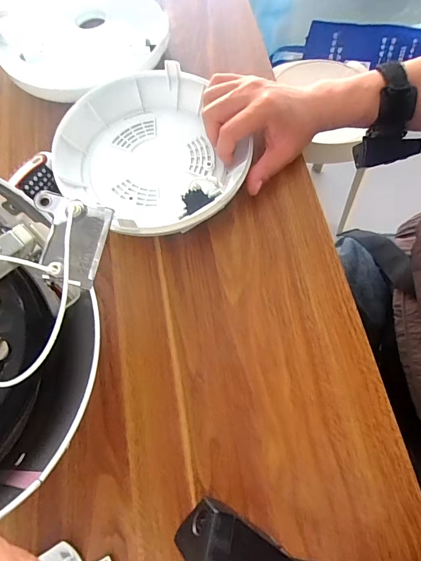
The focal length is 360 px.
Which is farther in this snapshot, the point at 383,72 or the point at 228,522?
the point at 383,72

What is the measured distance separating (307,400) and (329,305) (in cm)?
8.8

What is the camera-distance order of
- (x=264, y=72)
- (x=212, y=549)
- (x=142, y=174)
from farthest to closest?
1. (x=264, y=72)
2. (x=142, y=174)
3. (x=212, y=549)

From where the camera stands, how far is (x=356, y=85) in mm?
375

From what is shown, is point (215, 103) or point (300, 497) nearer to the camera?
point (300, 497)

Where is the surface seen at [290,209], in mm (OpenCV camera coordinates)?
(84, -75, 376)

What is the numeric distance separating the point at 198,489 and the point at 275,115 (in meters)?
0.34

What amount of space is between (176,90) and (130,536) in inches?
17.38

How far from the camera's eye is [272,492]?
28.7cm

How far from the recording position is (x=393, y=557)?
0.890ft

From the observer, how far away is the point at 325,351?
0.33 meters

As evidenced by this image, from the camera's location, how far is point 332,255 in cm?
36.0

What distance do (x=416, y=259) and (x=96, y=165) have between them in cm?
34.8

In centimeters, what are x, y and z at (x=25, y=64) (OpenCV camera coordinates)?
(-24.5, -28.7, 48.1)

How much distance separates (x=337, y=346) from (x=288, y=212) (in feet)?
0.47

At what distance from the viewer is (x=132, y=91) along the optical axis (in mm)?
423

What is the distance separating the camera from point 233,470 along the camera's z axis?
29.5cm

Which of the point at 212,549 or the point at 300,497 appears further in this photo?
the point at 300,497

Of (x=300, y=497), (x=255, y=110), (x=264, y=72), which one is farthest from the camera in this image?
(x=264, y=72)

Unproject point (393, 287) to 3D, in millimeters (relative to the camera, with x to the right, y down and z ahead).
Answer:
(215, 7, 422)

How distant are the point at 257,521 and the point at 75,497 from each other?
0.471ft

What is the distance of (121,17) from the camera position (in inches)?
19.56

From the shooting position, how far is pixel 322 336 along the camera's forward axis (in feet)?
1.08
